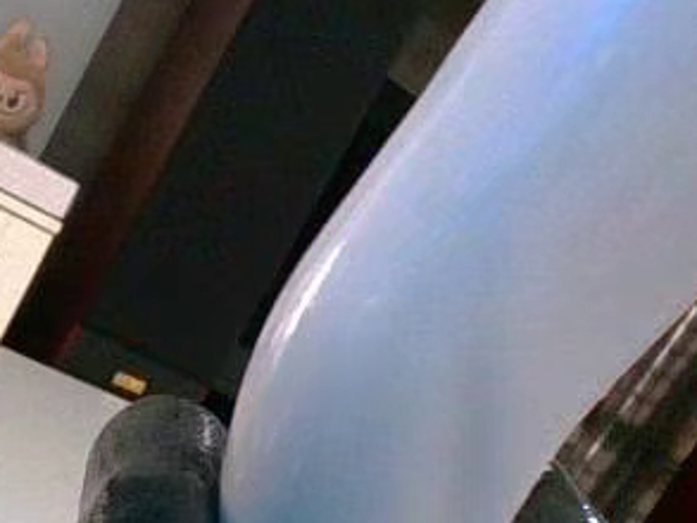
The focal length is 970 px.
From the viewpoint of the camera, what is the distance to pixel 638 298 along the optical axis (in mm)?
64

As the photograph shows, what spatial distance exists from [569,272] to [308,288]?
17 millimetres

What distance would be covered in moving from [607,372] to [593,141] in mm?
15

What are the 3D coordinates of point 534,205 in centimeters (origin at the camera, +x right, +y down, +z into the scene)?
(1.1, -0.3, 6.2)

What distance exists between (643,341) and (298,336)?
0.023 m

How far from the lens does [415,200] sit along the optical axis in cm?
6.4

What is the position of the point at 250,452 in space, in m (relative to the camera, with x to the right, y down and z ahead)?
(-0.007, 0.013, 0.067)

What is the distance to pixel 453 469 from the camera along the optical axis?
0.206ft

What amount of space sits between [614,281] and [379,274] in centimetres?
1.5

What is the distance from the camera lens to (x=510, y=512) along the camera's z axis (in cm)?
6.5

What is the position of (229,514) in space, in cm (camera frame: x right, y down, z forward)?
(-0.9, 1.8, 6.8)

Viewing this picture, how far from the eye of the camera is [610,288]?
0.208 ft

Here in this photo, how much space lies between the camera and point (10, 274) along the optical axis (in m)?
1.177

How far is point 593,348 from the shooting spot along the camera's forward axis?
64 mm

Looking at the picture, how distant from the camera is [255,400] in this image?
0.068m

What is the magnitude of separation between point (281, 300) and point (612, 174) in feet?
0.079

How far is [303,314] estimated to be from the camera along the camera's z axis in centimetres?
6.6
